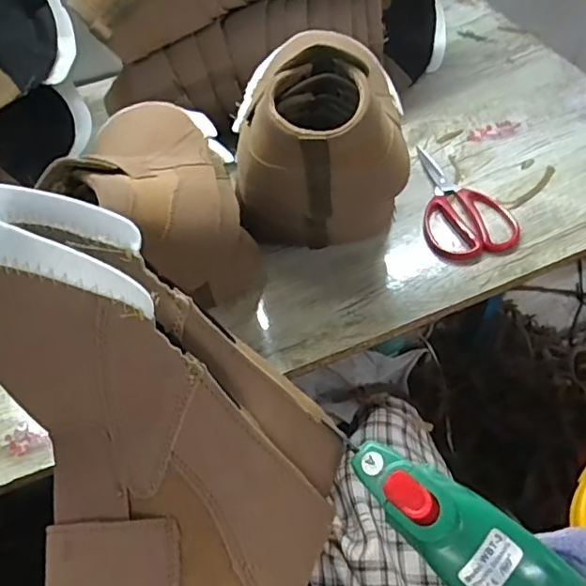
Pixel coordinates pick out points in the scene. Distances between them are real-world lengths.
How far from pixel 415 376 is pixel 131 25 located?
2.396ft

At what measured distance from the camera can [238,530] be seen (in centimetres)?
24.5

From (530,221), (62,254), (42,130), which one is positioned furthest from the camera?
(42,130)

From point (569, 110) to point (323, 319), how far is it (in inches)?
18.79

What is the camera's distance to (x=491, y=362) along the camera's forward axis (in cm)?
108.6

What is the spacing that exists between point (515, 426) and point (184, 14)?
0.805 m

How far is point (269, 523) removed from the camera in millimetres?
247

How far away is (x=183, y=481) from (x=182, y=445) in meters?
0.016

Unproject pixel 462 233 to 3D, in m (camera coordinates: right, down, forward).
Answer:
(0.190, -0.067, 0.637)

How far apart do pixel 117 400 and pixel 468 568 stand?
0.547ft

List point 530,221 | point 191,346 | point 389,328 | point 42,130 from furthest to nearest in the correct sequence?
1. point 42,130
2. point 530,221
3. point 389,328
4. point 191,346

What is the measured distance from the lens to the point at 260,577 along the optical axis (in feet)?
0.803

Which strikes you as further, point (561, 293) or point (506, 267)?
point (561, 293)

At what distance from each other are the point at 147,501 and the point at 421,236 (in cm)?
47.2

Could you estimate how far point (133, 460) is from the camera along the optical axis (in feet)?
0.854

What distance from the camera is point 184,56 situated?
2.329 feet

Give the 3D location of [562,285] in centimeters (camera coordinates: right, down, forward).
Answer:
(59.4, -1.6, 125.5)

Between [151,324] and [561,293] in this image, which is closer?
[151,324]

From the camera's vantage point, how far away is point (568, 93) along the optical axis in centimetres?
79.6

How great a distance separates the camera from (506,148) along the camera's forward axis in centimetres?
73.1

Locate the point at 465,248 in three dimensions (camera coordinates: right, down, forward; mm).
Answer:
(190, -49, 626)

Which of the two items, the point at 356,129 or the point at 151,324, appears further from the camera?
the point at 356,129

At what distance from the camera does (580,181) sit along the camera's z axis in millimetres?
689
